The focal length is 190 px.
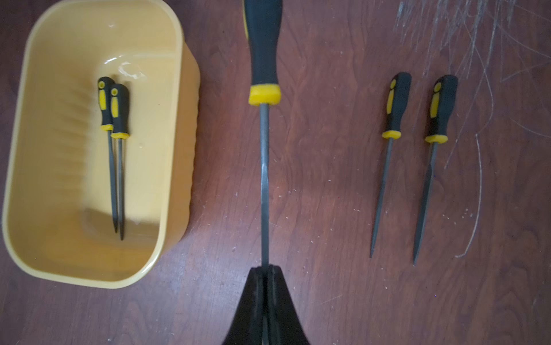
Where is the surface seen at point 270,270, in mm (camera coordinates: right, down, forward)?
(2, 44, 90)

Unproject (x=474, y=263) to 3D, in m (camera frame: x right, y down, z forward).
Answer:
(0.201, 0.084, 0.187)

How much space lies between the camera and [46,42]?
0.645ft

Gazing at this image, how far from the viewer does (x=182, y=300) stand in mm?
217

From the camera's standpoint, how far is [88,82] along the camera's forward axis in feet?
0.778

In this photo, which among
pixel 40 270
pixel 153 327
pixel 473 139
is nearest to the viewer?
pixel 40 270

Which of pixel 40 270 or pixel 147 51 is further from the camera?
pixel 147 51

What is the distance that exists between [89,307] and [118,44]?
0.966 ft

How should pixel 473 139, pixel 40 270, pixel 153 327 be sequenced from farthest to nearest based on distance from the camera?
pixel 153 327 → pixel 473 139 → pixel 40 270

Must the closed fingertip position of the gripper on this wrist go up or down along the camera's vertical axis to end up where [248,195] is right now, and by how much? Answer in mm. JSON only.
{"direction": "up", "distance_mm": 23}

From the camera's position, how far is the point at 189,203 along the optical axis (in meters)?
0.212

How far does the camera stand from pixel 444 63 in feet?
0.660

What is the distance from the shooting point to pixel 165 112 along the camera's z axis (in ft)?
0.759

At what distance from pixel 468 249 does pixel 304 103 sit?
0.694 ft

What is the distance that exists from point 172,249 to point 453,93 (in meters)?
0.326

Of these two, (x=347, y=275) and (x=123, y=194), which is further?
(x=123, y=194)

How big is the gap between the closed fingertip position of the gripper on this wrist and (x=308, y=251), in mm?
121

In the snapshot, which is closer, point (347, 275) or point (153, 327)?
point (347, 275)

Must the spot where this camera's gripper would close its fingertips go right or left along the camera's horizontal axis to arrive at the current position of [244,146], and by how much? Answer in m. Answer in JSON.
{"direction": "left", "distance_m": 0.026}

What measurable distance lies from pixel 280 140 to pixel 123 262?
19.7 cm

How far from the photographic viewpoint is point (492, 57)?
0.645 ft

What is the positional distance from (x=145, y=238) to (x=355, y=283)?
23.4 cm

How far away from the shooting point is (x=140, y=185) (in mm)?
229

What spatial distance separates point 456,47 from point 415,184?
0.140m

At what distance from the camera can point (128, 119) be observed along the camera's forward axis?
9.27 inches

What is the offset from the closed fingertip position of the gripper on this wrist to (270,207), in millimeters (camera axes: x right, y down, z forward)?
(4, -12, 116)

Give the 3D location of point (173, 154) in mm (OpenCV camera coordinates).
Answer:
(-77, -11, 161)
